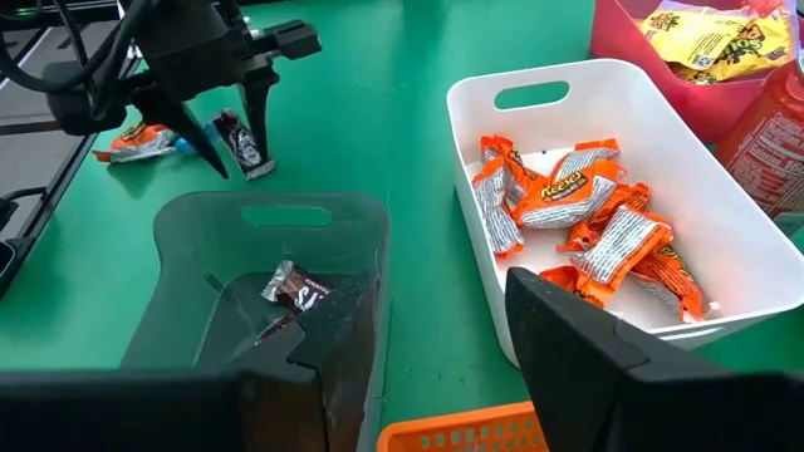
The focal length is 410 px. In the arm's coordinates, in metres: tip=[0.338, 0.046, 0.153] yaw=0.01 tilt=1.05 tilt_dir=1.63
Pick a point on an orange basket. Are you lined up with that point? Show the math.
Orange basket: pixel (495, 428)
Where the gripper would land, going straight down: (444, 432)
Error right in the picture ≈ 0.023 m
Error up in the picture ≈ -0.009 m
Picture right, in the arm's axes = (cos(yaw), sin(yaw)) = (cos(0.01), sin(0.01)) = (1.000, 0.010)
Picture up, in the arm's axes = (-sin(yaw), cos(yaw)) = (-0.010, 1.000)
Move = error right × picture right + error up × picture up = 0.023 × (1.000, 0.010) + (-0.009) × (-0.010, 1.000) = (0.023, -0.009) m
New position = tip + move = (0.338, 0.046) + (0.023, -0.009) = (0.361, 0.037) m
Distance to move = √(0.023² + (-0.009)²) = 0.025 m
Lined up (within 0.02 m)? 0.025 ≥ 0.02, so no
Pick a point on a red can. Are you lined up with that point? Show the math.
Red can: pixel (760, 151)
Where the gripper would land, going straight down: (444, 432)
Error right in the picture ≈ 0.185 m
Error up in the picture ≈ 0.120 m
Picture right, in the arm's axes = (cos(yaw), sin(yaw)) = (cos(0.01), sin(0.01)) = (1.000, 0.010)
Picture up, in the arm's axes = (-sin(yaw), cos(yaw)) = (-0.010, 1.000)
Move = error right × picture right + error up × picture up = 0.185 × (1.000, 0.010) + 0.120 × (-0.010, 1.000) = (0.184, 0.122) m
New position = tip + move = (0.338, 0.046) + (0.184, 0.122) = (0.522, 0.168) m
Distance to move = √(0.184² + 0.122²) = 0.221 m
Lined up (within 0.02 m)? 0.221 ≥ 0.02, so no
